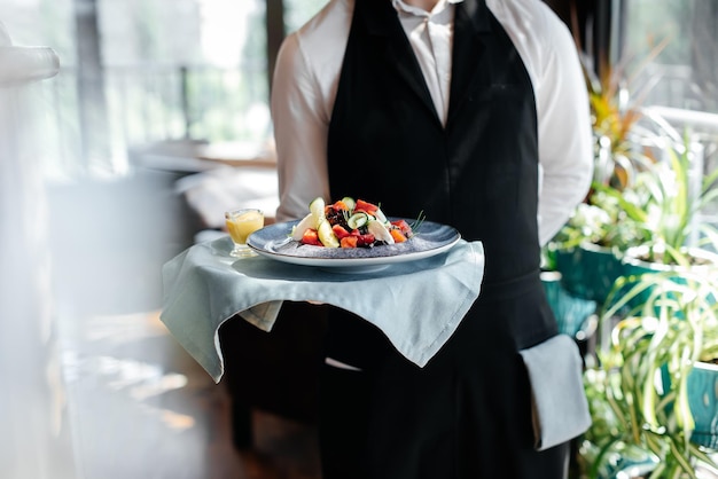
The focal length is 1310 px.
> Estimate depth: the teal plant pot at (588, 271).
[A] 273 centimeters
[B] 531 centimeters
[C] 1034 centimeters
A
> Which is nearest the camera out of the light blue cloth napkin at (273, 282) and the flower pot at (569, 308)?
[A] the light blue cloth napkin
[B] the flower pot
A
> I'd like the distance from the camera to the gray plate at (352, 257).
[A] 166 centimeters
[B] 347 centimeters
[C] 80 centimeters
A
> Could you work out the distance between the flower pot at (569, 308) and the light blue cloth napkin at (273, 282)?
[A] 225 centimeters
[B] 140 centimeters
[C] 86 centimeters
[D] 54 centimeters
B
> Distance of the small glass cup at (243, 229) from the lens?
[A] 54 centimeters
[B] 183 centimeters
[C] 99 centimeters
B
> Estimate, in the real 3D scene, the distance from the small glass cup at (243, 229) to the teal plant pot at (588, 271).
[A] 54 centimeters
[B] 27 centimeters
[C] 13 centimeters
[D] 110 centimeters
D
